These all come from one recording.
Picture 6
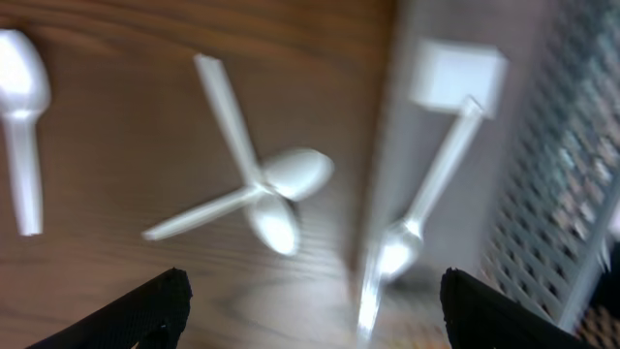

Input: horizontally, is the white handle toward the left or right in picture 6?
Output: Left
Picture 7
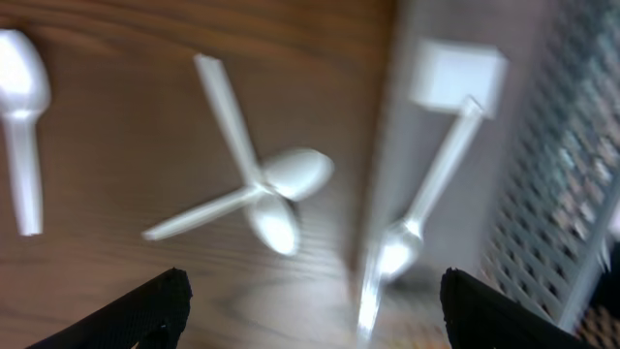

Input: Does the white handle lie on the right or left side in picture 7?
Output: Left
